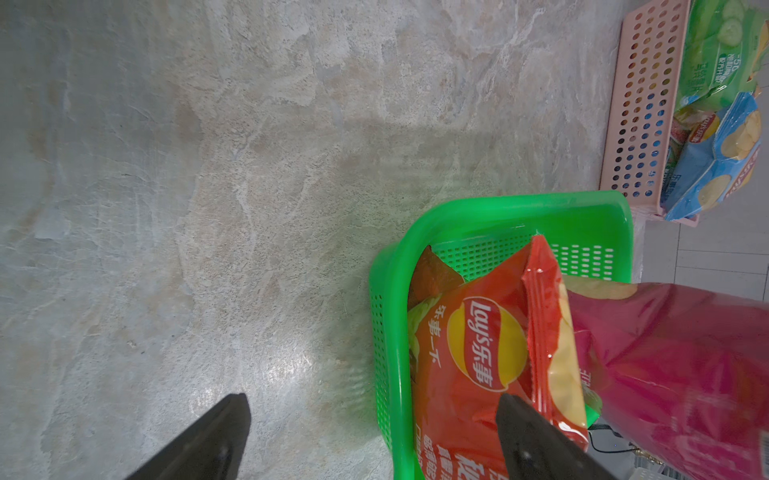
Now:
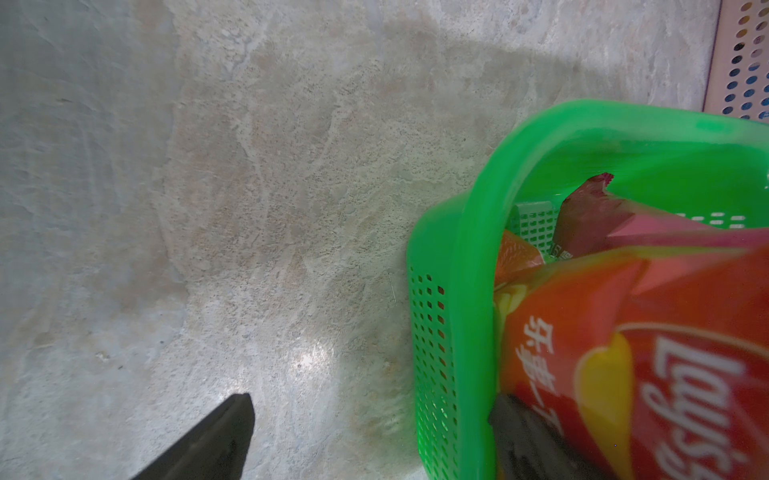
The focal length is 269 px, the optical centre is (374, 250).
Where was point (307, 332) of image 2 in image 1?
[278, 334]
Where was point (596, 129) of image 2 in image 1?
[456, 215]
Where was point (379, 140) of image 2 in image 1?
[338, 198]
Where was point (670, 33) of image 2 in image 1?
[568, 120]
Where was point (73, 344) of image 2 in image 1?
[113, 334]
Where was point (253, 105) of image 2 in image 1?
[249, 175]
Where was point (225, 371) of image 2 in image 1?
[215, 360]
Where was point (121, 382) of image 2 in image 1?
[142, 363]
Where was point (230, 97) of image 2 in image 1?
[234, 171]
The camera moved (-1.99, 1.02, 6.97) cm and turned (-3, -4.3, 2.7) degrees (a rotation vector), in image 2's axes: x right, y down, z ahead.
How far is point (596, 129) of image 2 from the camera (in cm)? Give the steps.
In image 1: (456, 215)
Lens distortion: small
With the camera's turn undone = (456, 215) rotated by (3, 4.3, -2.7) degrees = (477, 195)
Disparity in x = 477 - 596 = -119 px
Pixels from centre = 477 - 374 = 103 px
Depth = (focal length * move right - pixels from centre * move ahead) / disparity = (269 * (-1.99) - 103 * 6.97) / (-119) = (-535.31 - 717.91) / (-119) = -1253.22 / (-119) = 10.5 cm
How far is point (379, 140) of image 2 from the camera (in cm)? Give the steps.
In image 1: (338, 198)
Lens distortion: small
With the camera's turn undone = (338, 198) rotated by (3, 4.3, -2.7) degrees = (355, 185)
Disparity in y = 185 - 140 = 45 px
Pixels from centre = 185 - 250 = -65 px
Depth = (focal length * move down - pixels from centre * move ahead) / disparity = (269 * 1.02 - (-65) * 6.97) / 45 = (274.38 - (-453.05)) / 45 = 727.43 / 45 = 16.2 cm
